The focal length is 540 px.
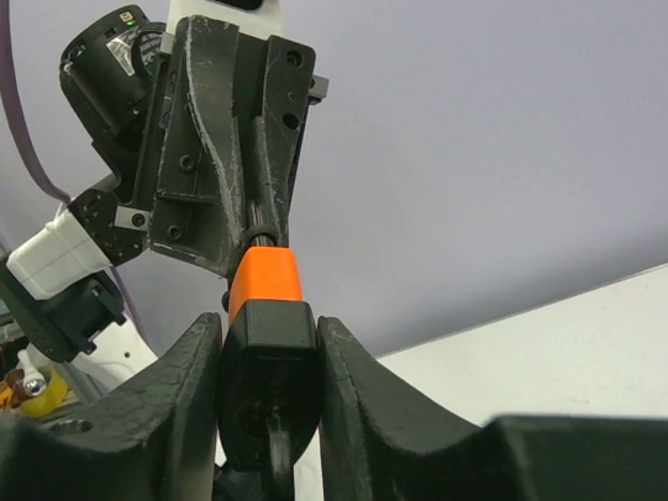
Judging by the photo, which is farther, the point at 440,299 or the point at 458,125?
the point at 440,299

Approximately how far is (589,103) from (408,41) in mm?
279

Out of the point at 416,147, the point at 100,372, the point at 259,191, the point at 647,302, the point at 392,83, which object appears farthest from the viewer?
the point at 647,302

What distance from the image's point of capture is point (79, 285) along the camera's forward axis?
526 millimetres

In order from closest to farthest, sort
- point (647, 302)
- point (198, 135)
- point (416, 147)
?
point (198, 135), point (416, 147), point (647, 302)

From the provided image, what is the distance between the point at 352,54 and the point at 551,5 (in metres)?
0.258

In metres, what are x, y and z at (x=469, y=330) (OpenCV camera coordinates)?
(0.214, 0.128, 0.879)

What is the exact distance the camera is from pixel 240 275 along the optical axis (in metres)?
0.146

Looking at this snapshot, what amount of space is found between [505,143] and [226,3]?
616mm

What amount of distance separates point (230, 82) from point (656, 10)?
2.411ft

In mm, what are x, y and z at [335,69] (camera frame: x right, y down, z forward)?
(0, -231, 693)

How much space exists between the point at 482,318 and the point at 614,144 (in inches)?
12.92

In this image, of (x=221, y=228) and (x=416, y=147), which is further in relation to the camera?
(x=416, y=147)

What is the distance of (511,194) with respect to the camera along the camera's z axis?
0.825 m

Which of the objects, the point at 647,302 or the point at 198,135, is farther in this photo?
the point at 647,302

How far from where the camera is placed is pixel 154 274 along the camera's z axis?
780 millimetres

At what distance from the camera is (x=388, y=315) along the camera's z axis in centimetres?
88.8

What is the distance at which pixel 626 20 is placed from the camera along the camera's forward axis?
0.735 m

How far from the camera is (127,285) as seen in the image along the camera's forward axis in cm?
78.0

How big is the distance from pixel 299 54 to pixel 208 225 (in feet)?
0.275

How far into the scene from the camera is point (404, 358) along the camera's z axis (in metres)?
0.857

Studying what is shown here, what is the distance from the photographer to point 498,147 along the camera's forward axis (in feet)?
2.577

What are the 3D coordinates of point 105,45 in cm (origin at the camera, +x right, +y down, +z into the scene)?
(-12.2, -11.0, 27.6)
